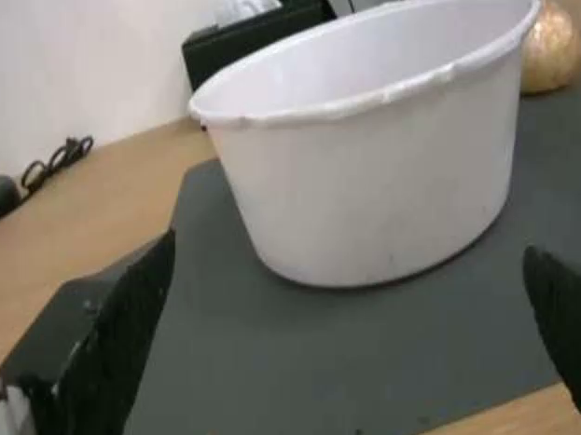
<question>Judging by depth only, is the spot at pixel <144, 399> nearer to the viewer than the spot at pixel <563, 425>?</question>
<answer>no</answer>
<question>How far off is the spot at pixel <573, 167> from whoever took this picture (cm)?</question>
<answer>About 30.3 centimeters from the camera.</answer>
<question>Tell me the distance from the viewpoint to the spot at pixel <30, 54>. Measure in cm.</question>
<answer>74.9 centimeters from the camera.</answer>
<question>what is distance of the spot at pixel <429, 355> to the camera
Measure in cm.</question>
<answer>Approximately 21.3 centimeters.</answer>
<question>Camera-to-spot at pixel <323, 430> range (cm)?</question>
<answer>I'd say 19.8 centimeters.</answer>
